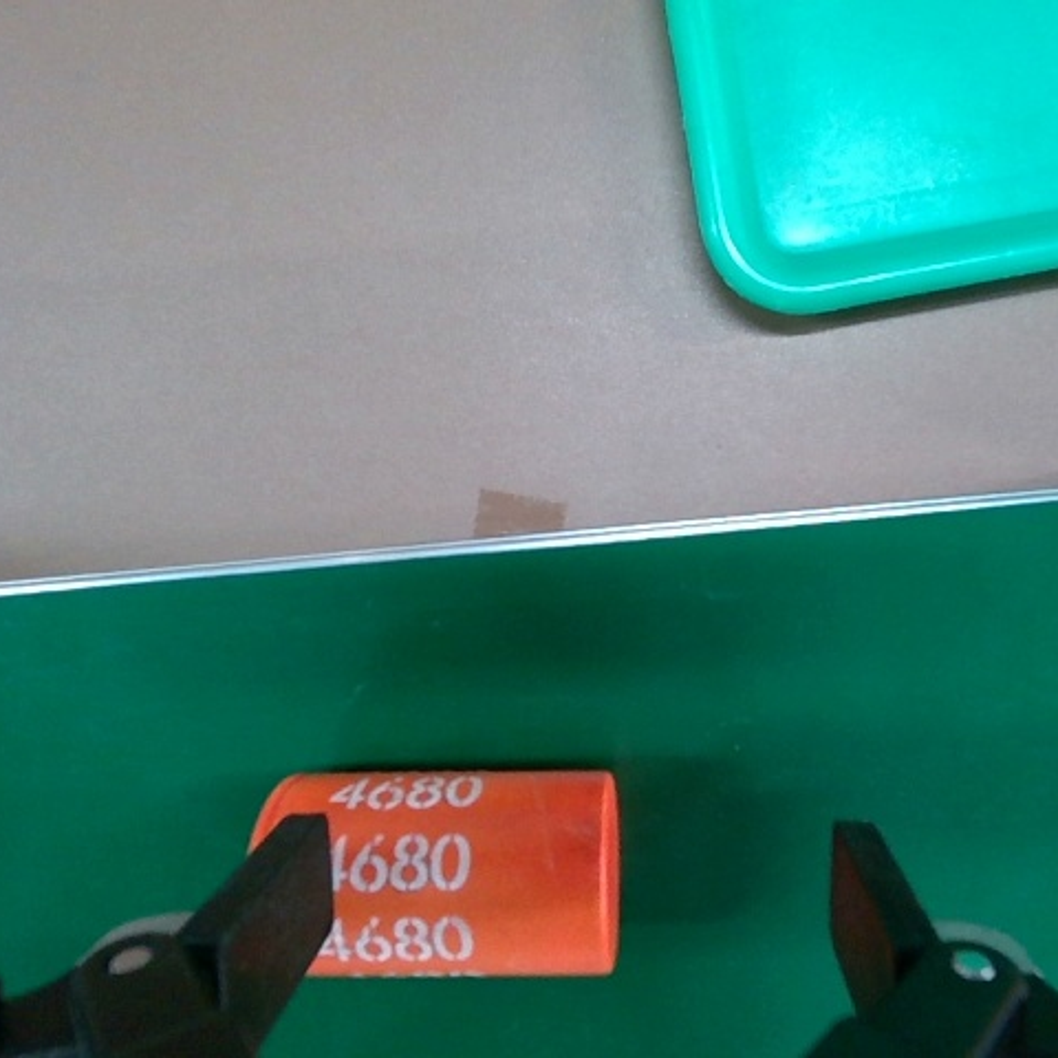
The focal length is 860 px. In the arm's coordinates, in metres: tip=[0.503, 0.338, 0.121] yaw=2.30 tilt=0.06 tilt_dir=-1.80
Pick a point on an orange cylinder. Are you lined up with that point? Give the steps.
Orange cylinder: pixel (452, 871)
Where the gripper would land: (605, 761)
Gap right in the picture ≈ -0.033 m
Gap up in the picture ≈ -0.017 m
Picture right, in the arm's axes = (cos(yaw), sin(yaw)) = (cos(2.30), sin(2.30)) = (-0.666, 0.746)
Picture up, in the arm's axes = (-sin(yaw), cos(yaw)) = (-0.746, -0.666)
Move = gap right × picture right + gap up × picture up = -0.033 × (-0.666, 0.746) + (-0.017) × (-0.746, -0.666) = (0.035, -0.013) m
Target = tip + move = (0.503, 0.338) + (0.035, -0.013) = (0.538, 0.325) m
Distance to move = √(0.035² + (-0.013)²) = 0.037 m
Lined up (within 0.02 m)? 0.037 ≥ 0.02, so no
